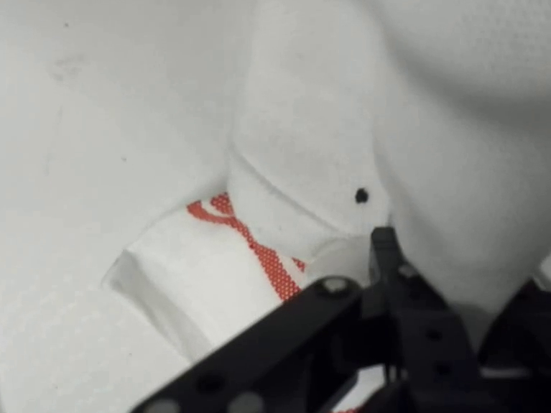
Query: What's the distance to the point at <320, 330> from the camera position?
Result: I'd estimate 106 millimeters.
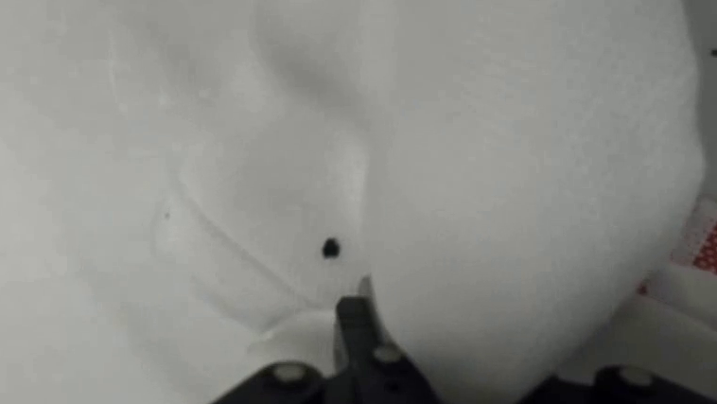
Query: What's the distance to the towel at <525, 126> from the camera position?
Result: I'd estimate 125 millimeters.
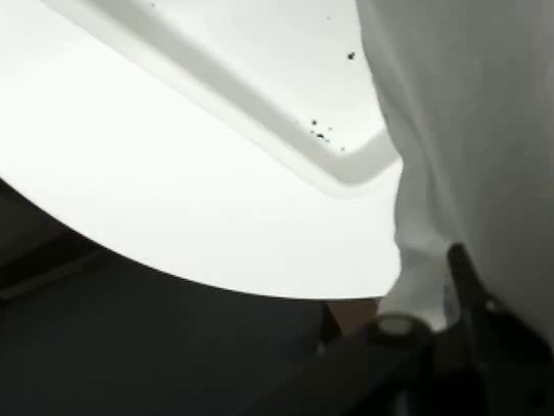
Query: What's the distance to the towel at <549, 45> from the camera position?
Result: I'd estimate 115 millimeters.
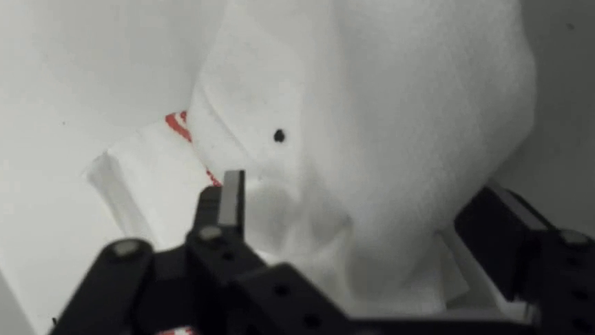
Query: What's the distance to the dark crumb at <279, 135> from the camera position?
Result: I'd estimate 181 millimeters.
